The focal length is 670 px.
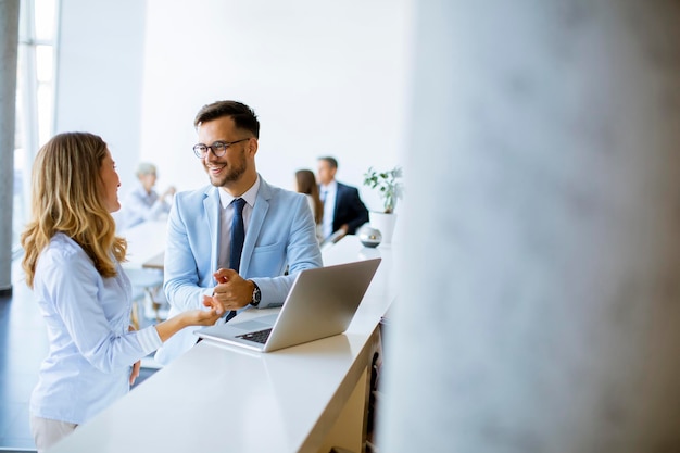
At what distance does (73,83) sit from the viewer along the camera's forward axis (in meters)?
9.57

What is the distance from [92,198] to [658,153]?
187 cm

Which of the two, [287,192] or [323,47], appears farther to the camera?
[323,47]

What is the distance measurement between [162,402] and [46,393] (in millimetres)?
687

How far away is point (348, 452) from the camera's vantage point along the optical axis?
7.40ft

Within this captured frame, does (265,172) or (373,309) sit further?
(265,172)

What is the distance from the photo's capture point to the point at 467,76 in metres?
0.73

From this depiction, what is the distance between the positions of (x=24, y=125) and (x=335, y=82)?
4404 mm

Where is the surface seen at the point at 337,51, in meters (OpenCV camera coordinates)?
(-0.04, -2.64, 10.05)

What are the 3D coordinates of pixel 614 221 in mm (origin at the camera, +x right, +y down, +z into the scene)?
(292, -6, 709)

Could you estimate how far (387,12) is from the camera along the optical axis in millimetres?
9859

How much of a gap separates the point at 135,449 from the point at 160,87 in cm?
950

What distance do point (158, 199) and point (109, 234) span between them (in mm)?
5902

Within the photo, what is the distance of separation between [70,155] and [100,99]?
26.8 feet

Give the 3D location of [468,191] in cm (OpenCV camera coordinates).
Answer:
(14, -4, 73)

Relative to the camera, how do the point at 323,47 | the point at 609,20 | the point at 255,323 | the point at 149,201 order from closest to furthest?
1. the point at 609,20
2. the point at 255,323
3. the point at 149,201
4. the point at 323,47

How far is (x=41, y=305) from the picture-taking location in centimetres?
209

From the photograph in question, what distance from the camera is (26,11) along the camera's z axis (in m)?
8.49

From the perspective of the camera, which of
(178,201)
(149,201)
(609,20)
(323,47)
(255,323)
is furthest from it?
(323,47)

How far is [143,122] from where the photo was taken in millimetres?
10211

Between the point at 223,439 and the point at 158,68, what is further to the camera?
the point at 158,68

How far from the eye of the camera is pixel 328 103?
10117 mm

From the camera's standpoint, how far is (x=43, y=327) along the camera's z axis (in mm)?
5711
